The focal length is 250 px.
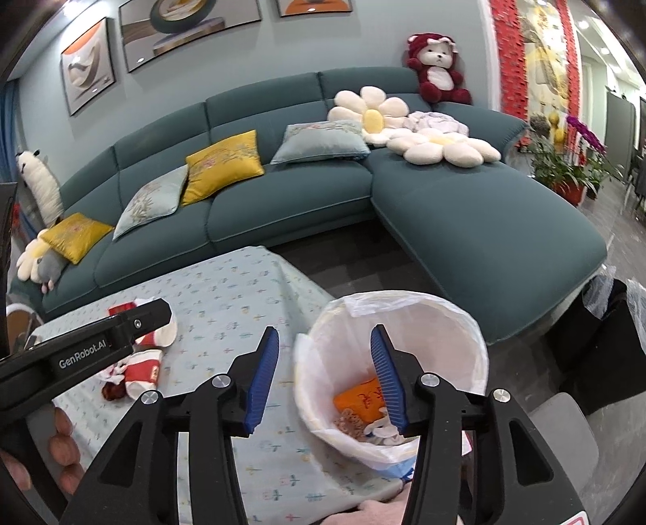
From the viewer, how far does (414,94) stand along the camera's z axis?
1.312 m

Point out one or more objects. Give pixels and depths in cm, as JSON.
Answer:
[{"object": "round bin", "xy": [404, 319], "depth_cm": 38.9}, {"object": "orange packet", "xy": [361, 398], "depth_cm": 44.0}]

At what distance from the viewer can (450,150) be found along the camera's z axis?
79.6cm

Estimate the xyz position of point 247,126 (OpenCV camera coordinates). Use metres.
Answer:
(-0.447, -0.838, 1.226)

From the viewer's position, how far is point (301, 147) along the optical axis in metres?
1.004

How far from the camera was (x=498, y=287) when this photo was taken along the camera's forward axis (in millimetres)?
451

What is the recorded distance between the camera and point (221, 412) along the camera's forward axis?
69 millimetres

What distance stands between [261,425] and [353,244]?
1.065 meters

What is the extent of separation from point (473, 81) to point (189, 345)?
6.648 feet

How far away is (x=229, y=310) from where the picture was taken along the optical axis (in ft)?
1.450

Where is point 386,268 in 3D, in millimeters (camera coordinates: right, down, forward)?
(280, -14, 1104)

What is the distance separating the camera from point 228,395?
0.247 feet

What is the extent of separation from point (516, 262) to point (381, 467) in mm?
520

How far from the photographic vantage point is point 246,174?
102.6 centimetres

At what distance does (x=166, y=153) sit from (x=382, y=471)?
1.718 meters

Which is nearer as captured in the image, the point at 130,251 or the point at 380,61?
the point at 130,251

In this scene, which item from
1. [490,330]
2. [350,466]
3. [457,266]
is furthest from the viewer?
[457,266]

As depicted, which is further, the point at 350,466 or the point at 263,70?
the point at 263,70
